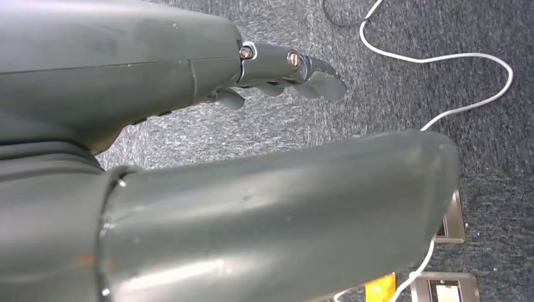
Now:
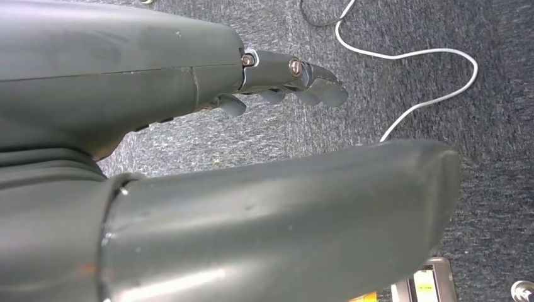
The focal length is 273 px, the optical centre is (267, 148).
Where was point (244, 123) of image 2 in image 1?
[260, 124]
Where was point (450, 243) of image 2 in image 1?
[477, 258]
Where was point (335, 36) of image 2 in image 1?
[359, 37]
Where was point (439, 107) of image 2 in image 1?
[469, 115]
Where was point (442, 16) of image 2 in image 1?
[475, 18]
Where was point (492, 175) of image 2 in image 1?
[526, 189]
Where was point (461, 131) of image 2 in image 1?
[493, 141]
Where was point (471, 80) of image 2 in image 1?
[505, 88]
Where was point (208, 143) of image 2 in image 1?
[223, 144]
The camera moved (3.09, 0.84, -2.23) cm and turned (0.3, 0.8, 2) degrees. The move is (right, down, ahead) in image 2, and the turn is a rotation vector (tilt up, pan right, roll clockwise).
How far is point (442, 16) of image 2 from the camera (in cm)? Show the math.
Match in image 1: (475, 18)
Lens distortion: small
Without the rotation = (475, 18) rotated by (-0.3, -0.8, -2) degrees = (464, 14)
Parallax in x = 464 - 442 = 22 px
Pixels from centre = 464 - 267 = 197 px
Depth = (focal length · move right - pixels from centre · move ahead) / parallax = (273 · 3.09 - 197 · (-2.23)) / 22 = (843.57 - (-439.31)) / 22 = 1282.88 / 22 = 58.3 cm
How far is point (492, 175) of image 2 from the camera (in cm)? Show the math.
Match in image 1: (526, 189)
Lens distortion: small
Without the rotation = (526, 189) rotated by (-0.3, -0.8, -2) degrees = (520, 181)
Parallax in x = 520 - 492 = 28 px
Pixels from centre = 520 - 267 = 253 px
Depth = (focal length · move right - pixels from centre · move ahead) / parallax = (273 · 3.09 - 253 · (-2.23)) / 28 = (843.57 - (-564.19)) / 28 = 1407.76 / 28 = 50.3 cm
